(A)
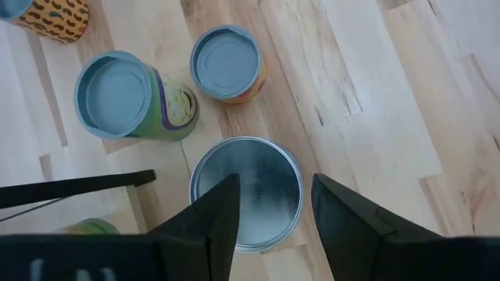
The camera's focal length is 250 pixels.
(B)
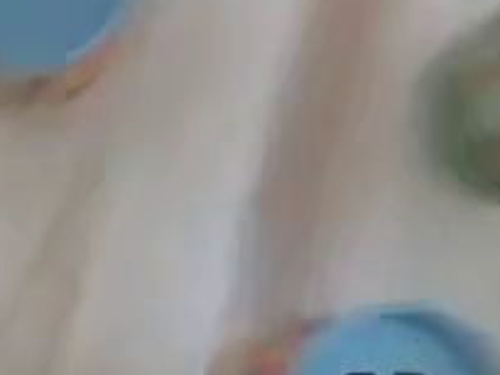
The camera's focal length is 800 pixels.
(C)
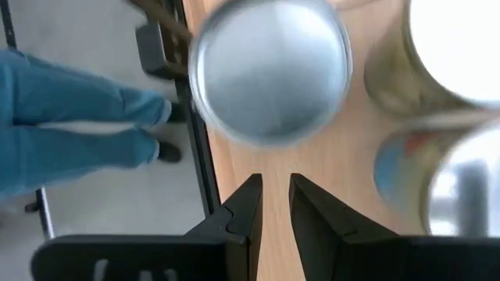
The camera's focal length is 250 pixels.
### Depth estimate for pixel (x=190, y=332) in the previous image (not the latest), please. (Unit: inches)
9.6 inches

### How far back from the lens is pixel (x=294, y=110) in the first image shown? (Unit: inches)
9.4 inches

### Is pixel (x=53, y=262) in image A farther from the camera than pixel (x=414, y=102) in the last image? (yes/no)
No

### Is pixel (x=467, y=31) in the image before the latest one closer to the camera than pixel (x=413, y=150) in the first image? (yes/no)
No

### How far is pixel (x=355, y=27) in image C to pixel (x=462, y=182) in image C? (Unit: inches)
5.4 inches

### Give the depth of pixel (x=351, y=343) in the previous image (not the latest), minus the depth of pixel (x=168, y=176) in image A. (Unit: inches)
-2.4 inches

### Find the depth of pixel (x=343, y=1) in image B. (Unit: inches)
11.1 inches

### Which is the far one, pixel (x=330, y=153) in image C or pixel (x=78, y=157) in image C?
Pixel (x=78, y=157) in image C

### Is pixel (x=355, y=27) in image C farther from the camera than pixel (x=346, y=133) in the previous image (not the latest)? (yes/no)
No

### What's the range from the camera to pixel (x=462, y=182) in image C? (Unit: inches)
3.5 inches

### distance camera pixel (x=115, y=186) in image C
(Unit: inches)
52.6 inches

